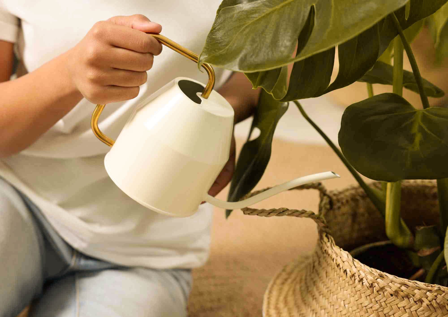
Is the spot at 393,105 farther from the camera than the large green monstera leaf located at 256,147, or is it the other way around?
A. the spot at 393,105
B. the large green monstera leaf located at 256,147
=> B
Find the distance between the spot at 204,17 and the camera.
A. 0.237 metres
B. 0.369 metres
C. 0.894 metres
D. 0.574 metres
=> C
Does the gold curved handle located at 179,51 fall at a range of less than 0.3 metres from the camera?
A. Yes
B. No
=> B
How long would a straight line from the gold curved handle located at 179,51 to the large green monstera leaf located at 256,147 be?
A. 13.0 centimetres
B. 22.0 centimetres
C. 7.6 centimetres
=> B
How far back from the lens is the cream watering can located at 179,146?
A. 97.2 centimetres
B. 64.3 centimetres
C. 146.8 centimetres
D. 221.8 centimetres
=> B
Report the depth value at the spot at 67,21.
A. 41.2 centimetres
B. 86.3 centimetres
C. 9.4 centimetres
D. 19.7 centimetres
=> B
